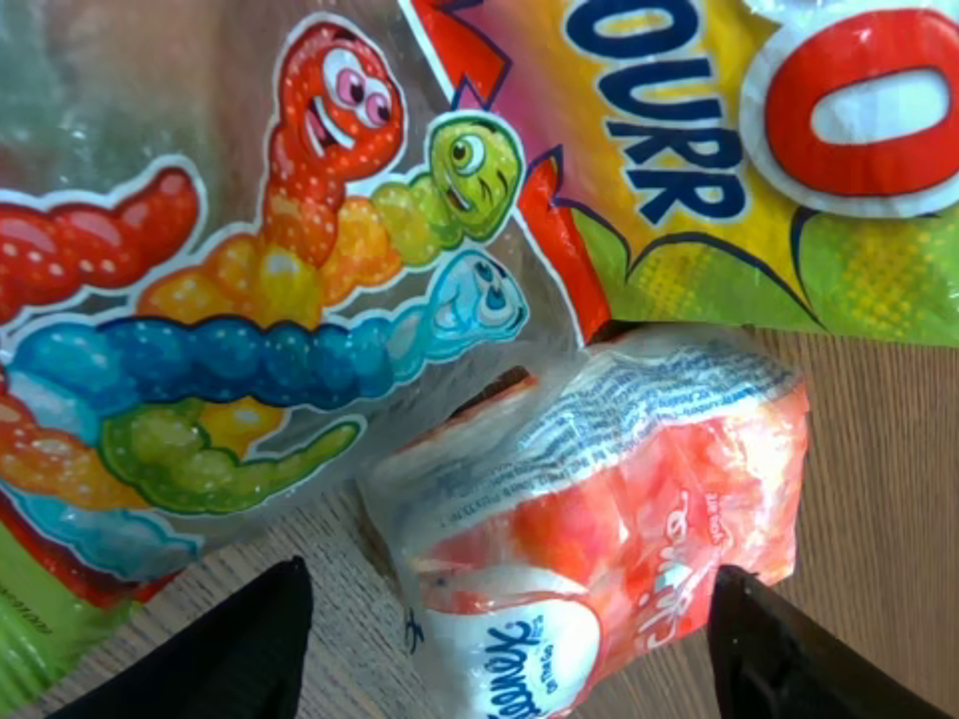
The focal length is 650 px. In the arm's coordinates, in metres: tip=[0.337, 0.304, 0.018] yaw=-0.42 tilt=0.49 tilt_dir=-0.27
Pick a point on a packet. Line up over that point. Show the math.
Packet: pixel (566, 510)
Where the gripper would land: (508, 595)
Offset right in the image ~ 0.006 m
Offset up in the image ~ 0.017 m
Image right, in the arm's axes = (cos(yaw), sin(yaw)) = (cos(-0.42), sin(-0.42)) = (0.913, -0.408)
Image up, in the arm's axes = (-sin(yaw), cos(yaw)) = (0.408, 0.913)
Move = offset right * image right + offset up * image up = 0.006 * (0.913, -0.408) + 0.017 * (0.408, 0.913) = (0.012, 0.013) m
Target = tip + move = (0.337, 0.304) + (0.012, 0.013) = (0.349, 0.317) m
Length of the move = sqrt(0.012**2 + 0.013**2) = 0.018 m
Lined up before moving (within 0.02 m)? 0.018 < 0.02, so yes
